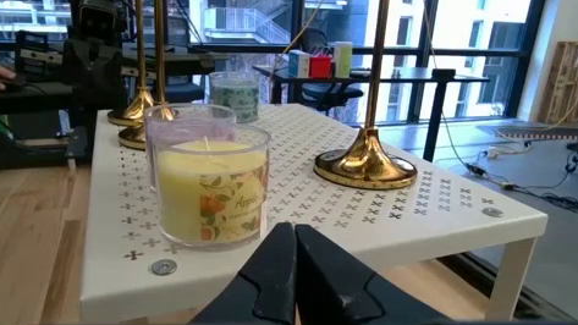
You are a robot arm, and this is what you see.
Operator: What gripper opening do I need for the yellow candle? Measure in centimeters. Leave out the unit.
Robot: 4.5
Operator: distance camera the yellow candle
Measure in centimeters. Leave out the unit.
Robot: 15.6
